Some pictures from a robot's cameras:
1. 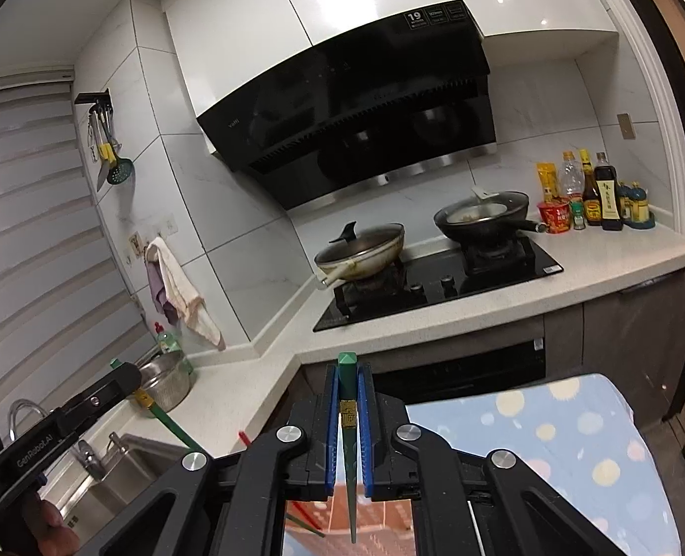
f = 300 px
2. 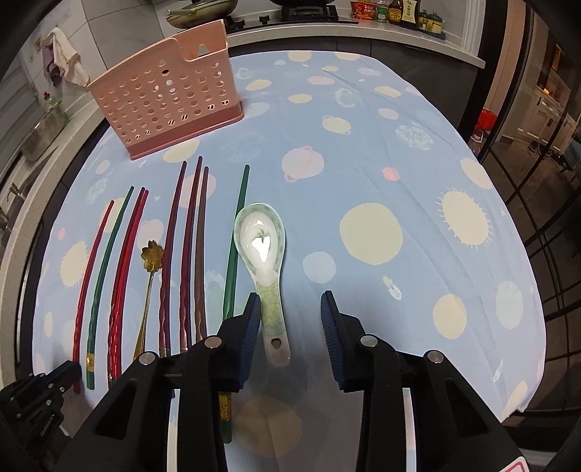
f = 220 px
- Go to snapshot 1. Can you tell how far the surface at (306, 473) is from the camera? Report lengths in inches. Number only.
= 2.6
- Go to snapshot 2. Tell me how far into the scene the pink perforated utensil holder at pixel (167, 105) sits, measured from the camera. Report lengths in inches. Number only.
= 8.2
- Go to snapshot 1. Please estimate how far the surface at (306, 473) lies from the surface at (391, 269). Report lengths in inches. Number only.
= 38.9
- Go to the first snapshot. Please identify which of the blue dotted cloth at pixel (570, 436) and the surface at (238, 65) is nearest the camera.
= blue dotted cloth at pixel (570, 436)
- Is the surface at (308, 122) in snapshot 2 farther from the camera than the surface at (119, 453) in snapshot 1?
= No
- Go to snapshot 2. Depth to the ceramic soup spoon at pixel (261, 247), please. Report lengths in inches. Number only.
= 6.4
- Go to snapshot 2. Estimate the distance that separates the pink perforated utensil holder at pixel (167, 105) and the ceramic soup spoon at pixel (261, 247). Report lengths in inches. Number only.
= 8.7
